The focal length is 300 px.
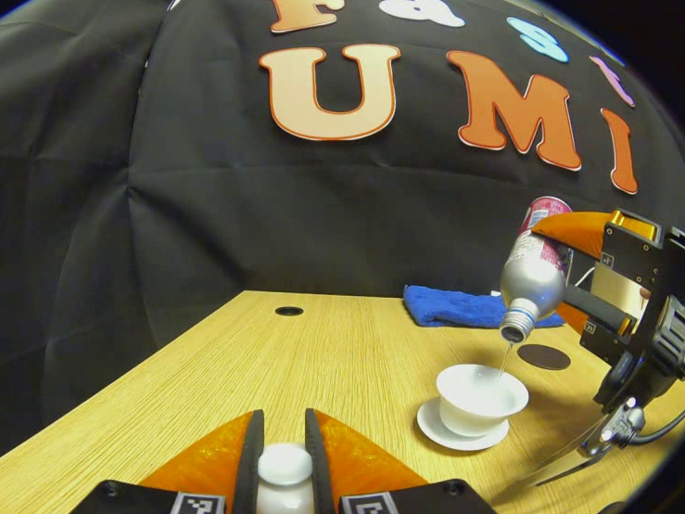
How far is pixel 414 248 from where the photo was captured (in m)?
0.647

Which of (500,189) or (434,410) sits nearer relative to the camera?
(434,410)

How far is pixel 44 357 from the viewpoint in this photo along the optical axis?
28.5 cm

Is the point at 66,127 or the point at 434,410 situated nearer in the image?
the point at 434,410

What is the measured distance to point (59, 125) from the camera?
0.978ft

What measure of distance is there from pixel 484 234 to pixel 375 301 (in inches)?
12.17

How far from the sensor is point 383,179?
0.615 meters

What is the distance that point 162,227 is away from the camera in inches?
22.48

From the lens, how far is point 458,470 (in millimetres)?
164

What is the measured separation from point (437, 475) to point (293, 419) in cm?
14.6

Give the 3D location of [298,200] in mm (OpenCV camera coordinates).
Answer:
(-91, -137, 620)

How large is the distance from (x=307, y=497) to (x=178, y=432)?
0.190 m

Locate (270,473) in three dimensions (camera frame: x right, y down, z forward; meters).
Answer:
(-0.021, 0.086, 0.076)

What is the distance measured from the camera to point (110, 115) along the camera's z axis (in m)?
0.424

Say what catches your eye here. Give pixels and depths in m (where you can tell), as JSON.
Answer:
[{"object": "white teacup lid", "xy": [285, 464], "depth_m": 0.082}, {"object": "coaster", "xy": [543, 356]}, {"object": "bench", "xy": [240, 369], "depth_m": 0.323}]

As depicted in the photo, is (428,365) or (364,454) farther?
(428,365)

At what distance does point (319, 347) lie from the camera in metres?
0.408

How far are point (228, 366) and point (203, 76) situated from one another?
0.719m
